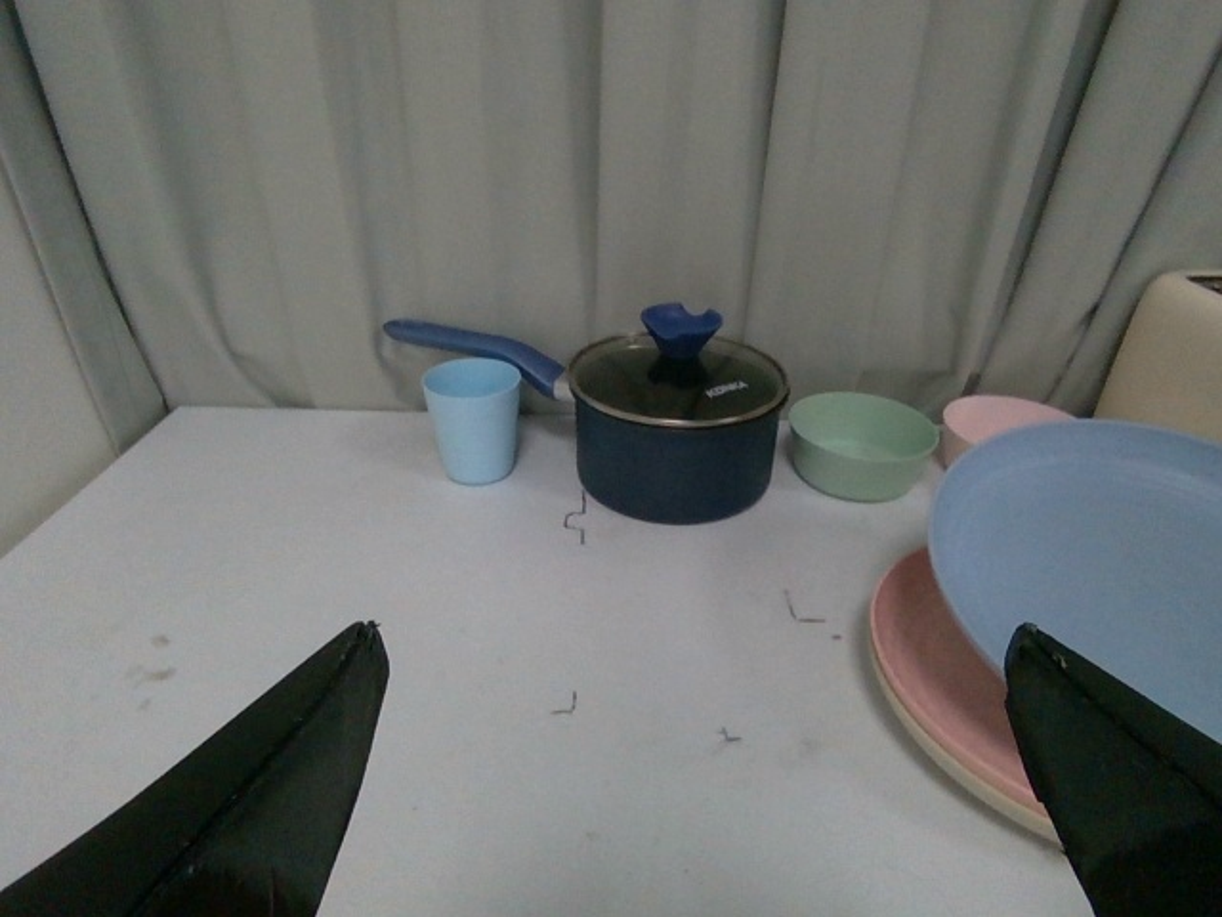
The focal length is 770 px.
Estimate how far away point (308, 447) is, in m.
0.66
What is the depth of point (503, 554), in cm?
54.4
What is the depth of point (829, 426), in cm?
67.5
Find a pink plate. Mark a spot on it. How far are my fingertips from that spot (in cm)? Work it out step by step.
Where the fingertips would meet: pixel (677, 630), depth ~ 10.2 cm
Pink plate: pixel (936, 660), depth ~ 43.5 cm
Ahead = object depth - fingertip depth = 43.5 - 10.2 = 33.3 cm
Right of the fingertips ~ 17.8 cm
Down from the fingertips ~ 8.8 cm
Straight-line distance = sqrt(ahead**2 + right**2 + down**2) = sqrt(33.3**2 + 17.8**2 + 8.8**2) = 38.8 cm
